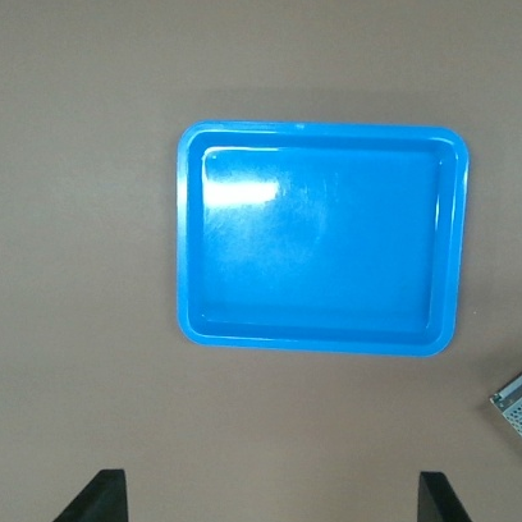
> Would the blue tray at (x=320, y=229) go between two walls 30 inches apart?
yes
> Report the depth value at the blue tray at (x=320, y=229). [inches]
23.8 inches
